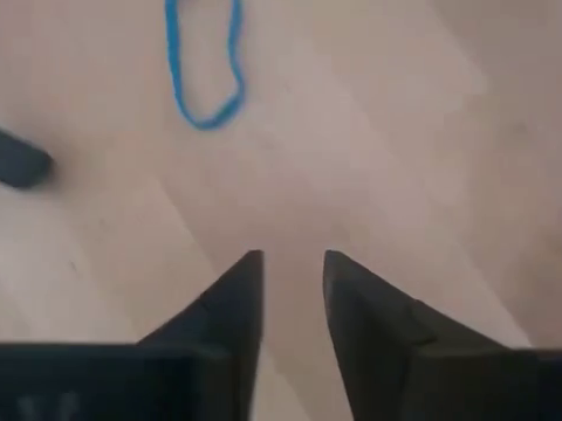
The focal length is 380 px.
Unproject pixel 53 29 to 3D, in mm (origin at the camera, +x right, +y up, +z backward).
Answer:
(-112, 89, -178)

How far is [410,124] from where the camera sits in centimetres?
16.3

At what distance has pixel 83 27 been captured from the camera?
0.18 metres

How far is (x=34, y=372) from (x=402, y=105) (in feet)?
0.53

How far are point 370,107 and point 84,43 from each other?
0.14 metres

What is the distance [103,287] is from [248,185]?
83 mm

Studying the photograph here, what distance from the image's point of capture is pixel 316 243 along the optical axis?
165 mm

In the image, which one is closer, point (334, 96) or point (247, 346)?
point (247, 346)

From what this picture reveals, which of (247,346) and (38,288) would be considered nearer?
(247,346)

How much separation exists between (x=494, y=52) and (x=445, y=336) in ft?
0.47

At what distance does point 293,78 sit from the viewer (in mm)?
167

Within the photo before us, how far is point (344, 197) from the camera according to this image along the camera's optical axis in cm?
16.5

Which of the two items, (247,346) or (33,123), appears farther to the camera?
(33,123)

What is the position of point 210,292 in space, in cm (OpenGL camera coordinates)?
(-1.4, -1.7, -7.7)

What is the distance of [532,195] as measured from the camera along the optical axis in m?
0.16

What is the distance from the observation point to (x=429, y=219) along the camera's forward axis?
0.530 feet

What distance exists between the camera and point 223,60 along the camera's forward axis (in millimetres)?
170

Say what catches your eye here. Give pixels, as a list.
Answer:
- blue band (203, 64)
